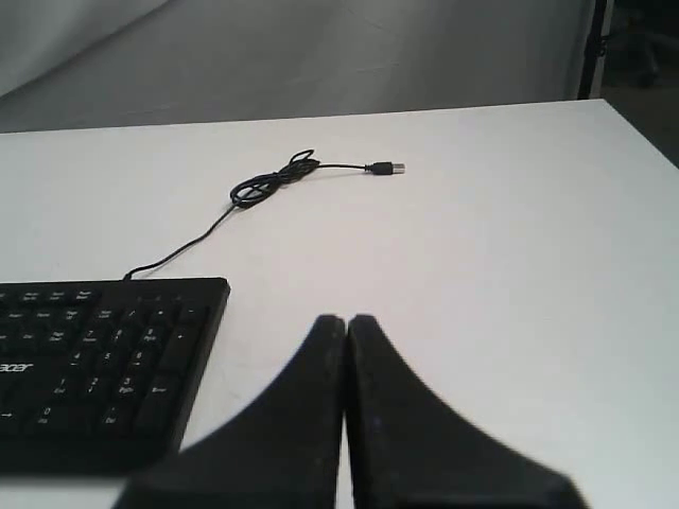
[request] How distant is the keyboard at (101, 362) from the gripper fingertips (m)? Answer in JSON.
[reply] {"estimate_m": 0.226}
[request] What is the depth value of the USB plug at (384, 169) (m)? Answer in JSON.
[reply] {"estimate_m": 0.502}
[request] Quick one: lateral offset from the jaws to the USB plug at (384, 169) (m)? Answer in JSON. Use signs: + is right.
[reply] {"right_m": 0.047}
